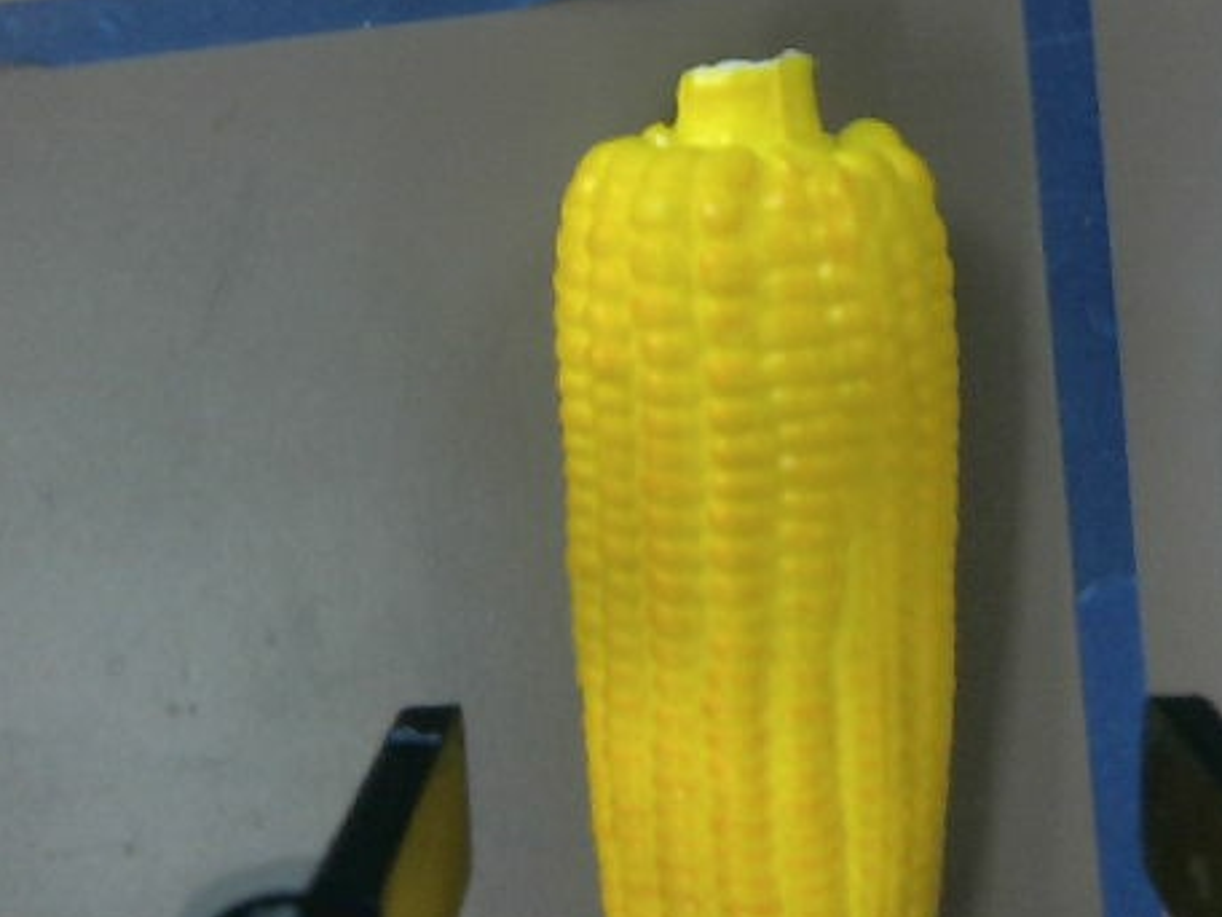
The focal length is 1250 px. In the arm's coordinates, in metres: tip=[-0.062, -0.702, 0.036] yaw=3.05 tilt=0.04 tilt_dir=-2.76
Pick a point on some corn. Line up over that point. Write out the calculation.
Corn: pixel (757, 304)
Going straight down, the gripper lands at: (797, 742)
Offset right in the image ≈ -0.004 m
Offset up in the image ≈ 0.058 m
Image right, in the arm's axes = (cos(yaw), sin(yaw)) = (cos(3.05), sin(3.05)) = (-0.996, 0.091)
Image up, in the arm's axes = (-sin(yaw), cos(yaw)) = (-0.091, -0.996)
Move = offset right × image right + offset up × image up = -0.004 × (-0.996, 0.091) + 0.058 × (-0.091, -0.996) = (-0.001, -0.058) m
Target = tip + move = (-0.062, -0.702) + (-0.001, -0.058) = (-0.063, -0.760) m
Distance to move = √((-0.001)² + (-0.058)²) = 0.058 m
Lined up before moving (within 0.02 m)? 0.058 ≥ 0.02, so no
